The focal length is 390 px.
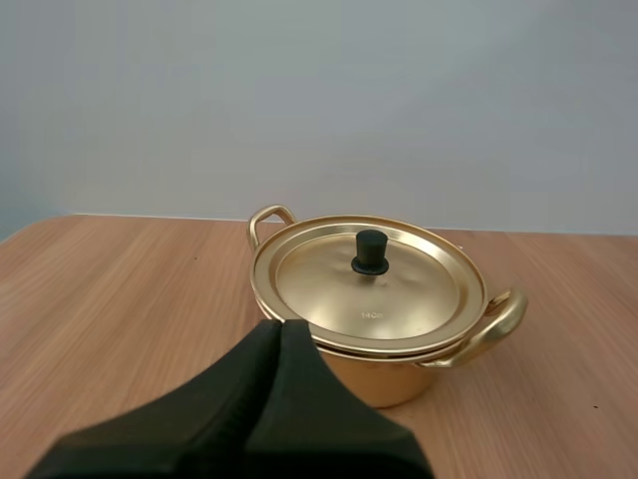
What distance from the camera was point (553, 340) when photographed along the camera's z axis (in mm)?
331

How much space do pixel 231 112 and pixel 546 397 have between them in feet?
1.319

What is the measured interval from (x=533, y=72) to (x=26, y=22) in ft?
1.731

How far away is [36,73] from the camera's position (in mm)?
413

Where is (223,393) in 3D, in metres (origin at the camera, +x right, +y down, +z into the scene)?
(-0.019, 0.029, 0.072)

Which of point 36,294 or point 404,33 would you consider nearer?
point 36,294

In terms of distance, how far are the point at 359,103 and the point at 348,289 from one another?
25.2 cm

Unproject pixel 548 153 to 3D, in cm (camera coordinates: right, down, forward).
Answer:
(26.5, -10.1, 45.7)

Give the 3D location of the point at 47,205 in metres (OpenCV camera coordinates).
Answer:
(-0.359, -0.043, 0.494)

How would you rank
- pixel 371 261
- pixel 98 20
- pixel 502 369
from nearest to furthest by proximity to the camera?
1. pixel 371 261
2. pixel 502 369
3. pixel 98 20

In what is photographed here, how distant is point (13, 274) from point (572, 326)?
1.756ft

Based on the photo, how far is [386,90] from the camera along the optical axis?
1.386 feet

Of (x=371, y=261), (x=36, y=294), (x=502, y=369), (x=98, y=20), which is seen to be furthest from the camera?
(x=98, y=20)

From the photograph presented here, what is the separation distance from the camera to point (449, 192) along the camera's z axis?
483 mm

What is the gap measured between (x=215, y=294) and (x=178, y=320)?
0.147 ft

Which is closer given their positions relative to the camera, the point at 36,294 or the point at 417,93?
the point at 36,294

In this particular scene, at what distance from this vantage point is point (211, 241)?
45.4 cm

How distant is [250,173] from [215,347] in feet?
0.766

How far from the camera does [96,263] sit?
0.403 m

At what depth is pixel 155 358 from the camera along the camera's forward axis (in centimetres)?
29.4

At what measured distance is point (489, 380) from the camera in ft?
0.953

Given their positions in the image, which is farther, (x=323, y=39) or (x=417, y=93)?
(x=417, y=93)

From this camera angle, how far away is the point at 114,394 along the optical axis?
26.5 centimetres
